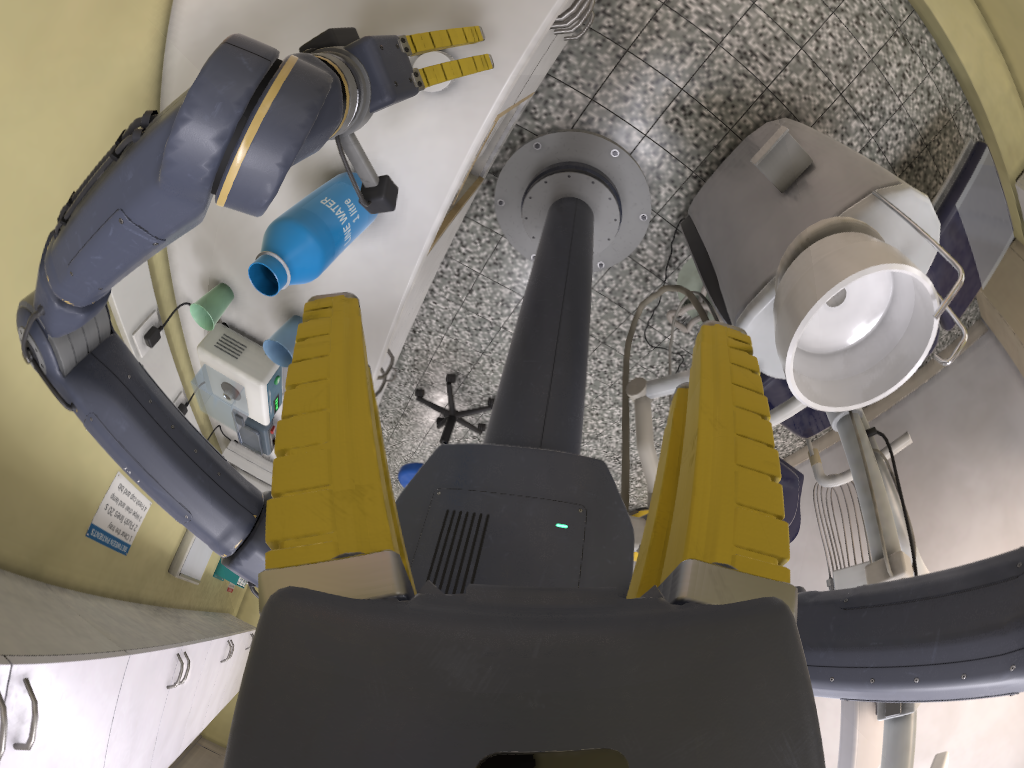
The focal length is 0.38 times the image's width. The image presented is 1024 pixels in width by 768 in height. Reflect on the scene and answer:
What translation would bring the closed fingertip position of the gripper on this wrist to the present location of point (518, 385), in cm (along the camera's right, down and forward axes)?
(0.3, 1.5, 45.2)

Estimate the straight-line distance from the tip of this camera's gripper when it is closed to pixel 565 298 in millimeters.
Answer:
622

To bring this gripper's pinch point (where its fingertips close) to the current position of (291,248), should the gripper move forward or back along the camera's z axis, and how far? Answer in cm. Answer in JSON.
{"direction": "forward", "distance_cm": 20.4}

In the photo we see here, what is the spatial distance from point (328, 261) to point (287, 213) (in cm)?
7.5

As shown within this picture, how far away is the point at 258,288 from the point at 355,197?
16.5cm

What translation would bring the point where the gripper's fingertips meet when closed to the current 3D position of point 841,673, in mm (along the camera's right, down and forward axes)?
(229, 219, 8)

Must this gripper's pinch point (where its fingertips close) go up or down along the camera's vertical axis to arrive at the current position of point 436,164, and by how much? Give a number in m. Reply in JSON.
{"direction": "up", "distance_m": 0.261}

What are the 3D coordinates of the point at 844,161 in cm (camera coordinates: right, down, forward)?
(72.7, -48.6, 54.2)

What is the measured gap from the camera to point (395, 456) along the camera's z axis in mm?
2859

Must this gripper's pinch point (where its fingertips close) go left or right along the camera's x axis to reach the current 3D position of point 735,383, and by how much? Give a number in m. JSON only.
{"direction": "right", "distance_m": 0.058}

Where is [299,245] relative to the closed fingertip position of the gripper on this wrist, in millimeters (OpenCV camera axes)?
(-229, -133, 208)

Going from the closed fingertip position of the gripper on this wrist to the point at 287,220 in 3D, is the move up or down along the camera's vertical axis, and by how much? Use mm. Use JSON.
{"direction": "up", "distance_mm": 162}

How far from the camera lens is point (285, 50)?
1.035 feet

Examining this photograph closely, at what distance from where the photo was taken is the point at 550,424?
543 mm

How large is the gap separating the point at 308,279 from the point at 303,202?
3.67 inches

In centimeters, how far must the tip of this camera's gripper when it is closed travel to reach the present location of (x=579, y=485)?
32.8

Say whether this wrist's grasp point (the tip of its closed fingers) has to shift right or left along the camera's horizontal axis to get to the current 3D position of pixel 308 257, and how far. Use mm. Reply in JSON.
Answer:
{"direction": "left", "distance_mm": 224}

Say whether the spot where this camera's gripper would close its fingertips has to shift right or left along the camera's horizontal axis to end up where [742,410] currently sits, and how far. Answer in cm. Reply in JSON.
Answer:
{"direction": "right", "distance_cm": 5.5}

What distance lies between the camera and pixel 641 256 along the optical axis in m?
1.357

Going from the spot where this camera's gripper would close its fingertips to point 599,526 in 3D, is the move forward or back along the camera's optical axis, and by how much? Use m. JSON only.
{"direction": "forward", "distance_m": 0.262}
